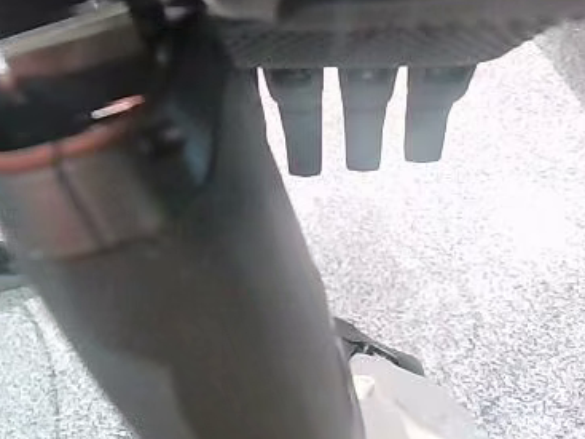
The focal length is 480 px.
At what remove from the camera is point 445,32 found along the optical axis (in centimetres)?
6.1

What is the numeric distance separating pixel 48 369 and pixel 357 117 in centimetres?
61.7

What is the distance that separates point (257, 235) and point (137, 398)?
1.20 inches

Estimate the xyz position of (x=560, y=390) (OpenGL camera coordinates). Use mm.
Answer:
(304, -193, -536)

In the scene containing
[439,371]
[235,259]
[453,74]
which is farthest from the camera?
[439,371]

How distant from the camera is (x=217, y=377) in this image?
7.1cm

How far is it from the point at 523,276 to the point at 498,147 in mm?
161

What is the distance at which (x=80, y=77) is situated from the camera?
0.05m

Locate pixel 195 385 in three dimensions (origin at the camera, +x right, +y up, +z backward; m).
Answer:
(-0.014, -0.024, -0.071)

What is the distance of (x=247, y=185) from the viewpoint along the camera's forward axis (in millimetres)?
62

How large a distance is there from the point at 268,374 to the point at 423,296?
0.52m

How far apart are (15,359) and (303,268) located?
66.2 centimetres

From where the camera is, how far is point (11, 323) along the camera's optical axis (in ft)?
2.06

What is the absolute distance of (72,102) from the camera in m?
0.05

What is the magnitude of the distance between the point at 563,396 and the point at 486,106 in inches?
13.99

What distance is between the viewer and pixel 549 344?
54.3 centimetres

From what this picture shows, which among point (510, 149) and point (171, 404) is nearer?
point (171, 404)

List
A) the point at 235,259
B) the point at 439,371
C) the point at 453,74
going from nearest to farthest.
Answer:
the point at 235,259 → the point at 453,74 → the point at 439,371

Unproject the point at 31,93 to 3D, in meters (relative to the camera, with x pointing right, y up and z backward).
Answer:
(-0.029, 0.014, -0.054)

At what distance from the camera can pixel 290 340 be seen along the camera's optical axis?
0.07m

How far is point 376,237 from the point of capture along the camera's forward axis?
586mm

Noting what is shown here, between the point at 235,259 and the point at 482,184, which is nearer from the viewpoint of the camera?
the point at 235,259

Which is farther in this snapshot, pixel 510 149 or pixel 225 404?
pixel 510 149
